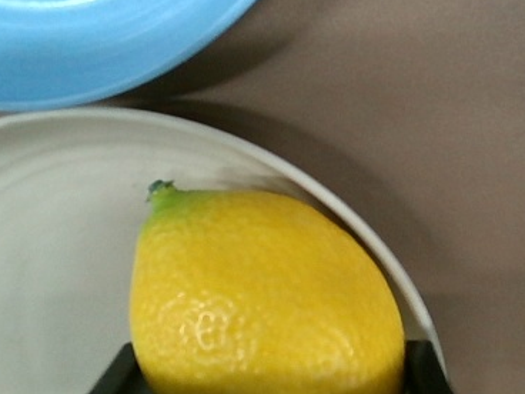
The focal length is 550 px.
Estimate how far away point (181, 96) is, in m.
0.164
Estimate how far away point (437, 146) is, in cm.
15.9
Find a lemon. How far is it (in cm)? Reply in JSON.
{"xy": [266, 320], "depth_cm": 12.0}
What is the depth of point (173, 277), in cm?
12.6
